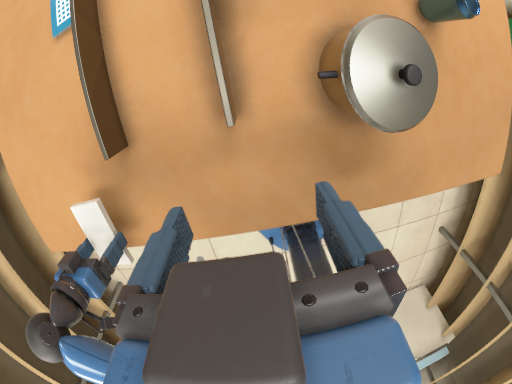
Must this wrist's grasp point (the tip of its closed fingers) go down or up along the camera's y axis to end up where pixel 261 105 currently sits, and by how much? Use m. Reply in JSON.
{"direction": "up", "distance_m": 0.149}

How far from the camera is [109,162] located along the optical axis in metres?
0.356

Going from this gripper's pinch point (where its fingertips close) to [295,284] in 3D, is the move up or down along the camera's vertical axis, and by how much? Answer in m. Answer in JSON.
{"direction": "down", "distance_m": 0.017}

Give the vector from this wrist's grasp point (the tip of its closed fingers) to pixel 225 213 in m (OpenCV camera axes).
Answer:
(-0.054, 0.027, 0.261)

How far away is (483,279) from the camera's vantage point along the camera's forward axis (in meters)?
0.993

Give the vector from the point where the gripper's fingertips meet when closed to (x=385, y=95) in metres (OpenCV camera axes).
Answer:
(0.160, -0.130, 0.059)

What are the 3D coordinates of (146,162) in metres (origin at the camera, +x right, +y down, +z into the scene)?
(-0.197, -0.053, 0.362)

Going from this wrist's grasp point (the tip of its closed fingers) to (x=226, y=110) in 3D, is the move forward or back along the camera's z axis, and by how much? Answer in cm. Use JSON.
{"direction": "forward", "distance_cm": 10.5}

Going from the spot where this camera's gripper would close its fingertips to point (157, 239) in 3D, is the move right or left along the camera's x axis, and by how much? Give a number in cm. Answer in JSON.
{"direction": "left", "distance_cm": 5.4}

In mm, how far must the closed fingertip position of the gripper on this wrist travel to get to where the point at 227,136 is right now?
221

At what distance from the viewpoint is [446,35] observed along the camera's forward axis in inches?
9.64

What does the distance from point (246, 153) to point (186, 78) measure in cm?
15.8

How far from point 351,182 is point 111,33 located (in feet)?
1.687

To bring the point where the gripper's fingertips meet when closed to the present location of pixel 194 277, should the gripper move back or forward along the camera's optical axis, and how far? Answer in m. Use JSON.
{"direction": "back", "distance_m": 0.107}

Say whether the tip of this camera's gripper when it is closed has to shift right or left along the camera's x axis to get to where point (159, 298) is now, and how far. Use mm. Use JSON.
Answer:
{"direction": "left", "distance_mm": 32}

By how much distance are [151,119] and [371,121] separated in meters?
0.330

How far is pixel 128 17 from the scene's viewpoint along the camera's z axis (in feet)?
0.778

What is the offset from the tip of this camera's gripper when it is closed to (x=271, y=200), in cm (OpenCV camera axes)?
(3.3, 0.2, 25.1)

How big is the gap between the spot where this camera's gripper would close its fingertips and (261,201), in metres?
0.252

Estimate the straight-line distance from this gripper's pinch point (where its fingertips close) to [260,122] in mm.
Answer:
221
